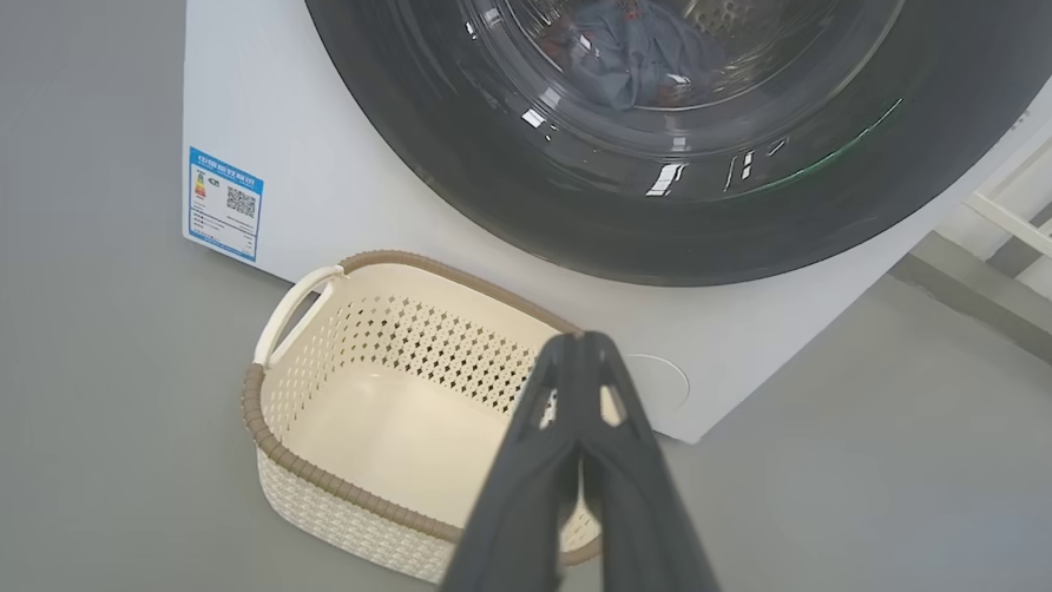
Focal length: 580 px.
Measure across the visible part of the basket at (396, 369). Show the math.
Real span ~ 23.6 cm
Edge pixels: (309, 533), (450, 269)
Span in the image = sqrt((450 - 309)**2 + (533 - 269)**2) = 299 px
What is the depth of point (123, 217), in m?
0.566
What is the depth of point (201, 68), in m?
0.450
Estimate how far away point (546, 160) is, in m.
0.442
